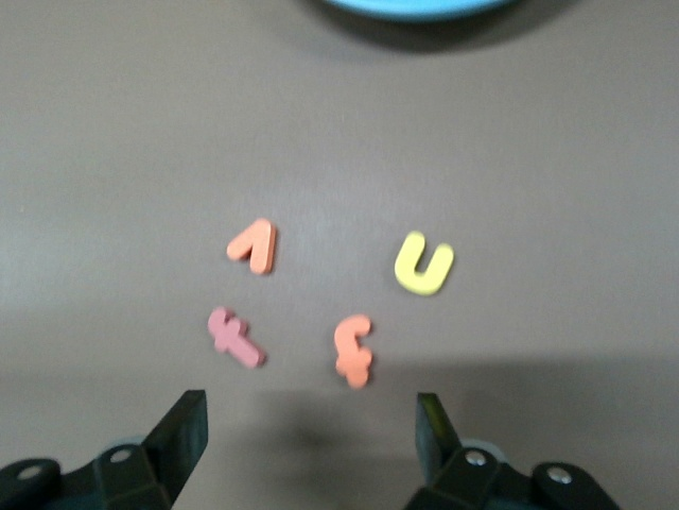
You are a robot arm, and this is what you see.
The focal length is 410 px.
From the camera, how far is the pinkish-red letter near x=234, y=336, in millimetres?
202 millimetres from the camera.
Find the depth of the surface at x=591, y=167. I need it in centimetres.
Depth: 19.0 centimetres.
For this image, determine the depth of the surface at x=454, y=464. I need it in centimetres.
I'd say 10.6 centimetres.
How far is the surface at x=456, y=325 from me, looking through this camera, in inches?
7.6 inches from the camera.
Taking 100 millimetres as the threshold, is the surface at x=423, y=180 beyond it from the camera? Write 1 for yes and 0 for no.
1
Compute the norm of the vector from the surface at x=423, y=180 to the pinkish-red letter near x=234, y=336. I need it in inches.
~4.7 inches
